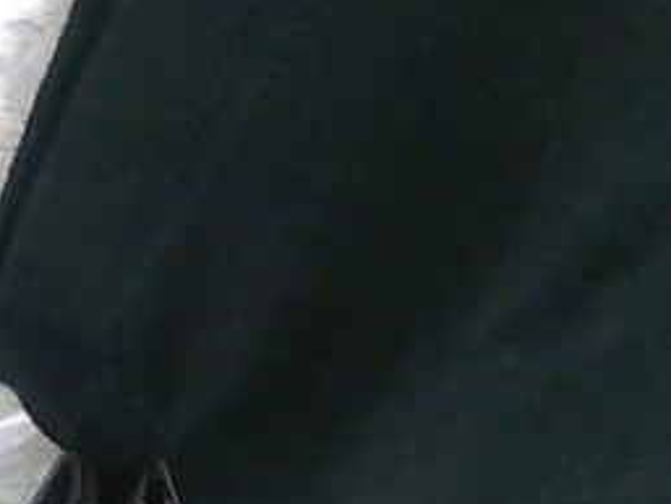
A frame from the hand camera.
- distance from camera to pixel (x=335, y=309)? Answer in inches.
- Maybe 5.3 in.
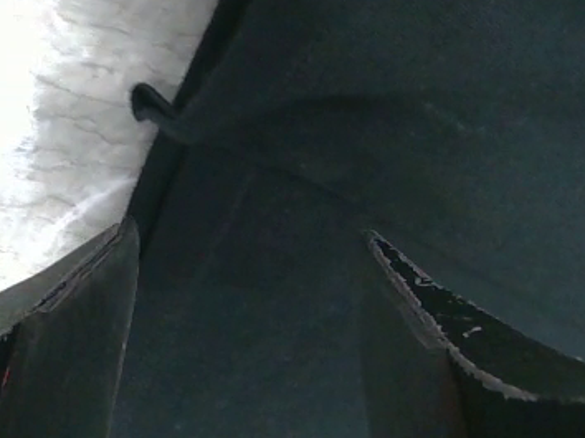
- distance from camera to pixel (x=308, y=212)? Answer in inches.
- Maybe 6.8 in.
